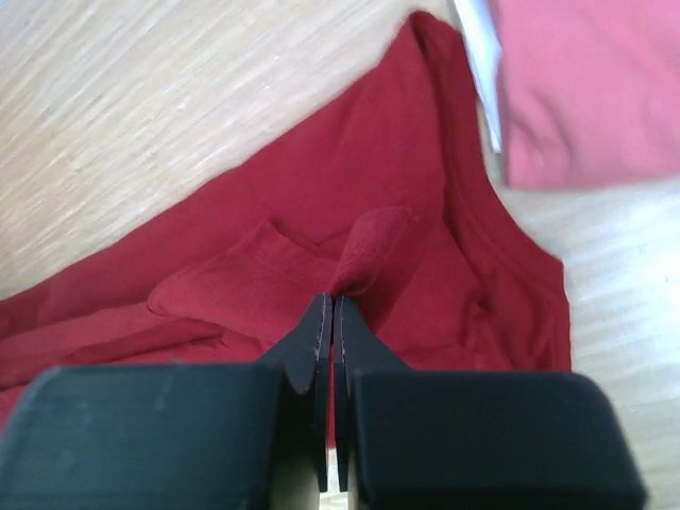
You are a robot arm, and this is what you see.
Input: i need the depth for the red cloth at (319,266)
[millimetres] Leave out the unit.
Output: 307
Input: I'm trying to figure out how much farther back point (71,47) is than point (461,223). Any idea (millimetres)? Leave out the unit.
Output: 169
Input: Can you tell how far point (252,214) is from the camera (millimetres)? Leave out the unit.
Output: 335
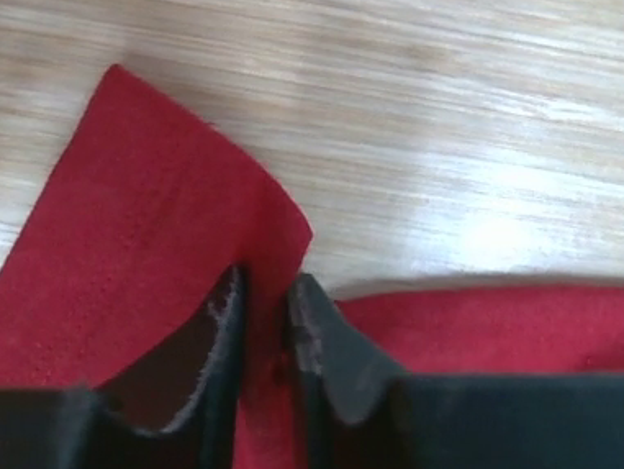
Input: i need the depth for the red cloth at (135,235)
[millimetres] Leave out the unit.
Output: 146
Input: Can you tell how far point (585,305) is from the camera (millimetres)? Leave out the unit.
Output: 159
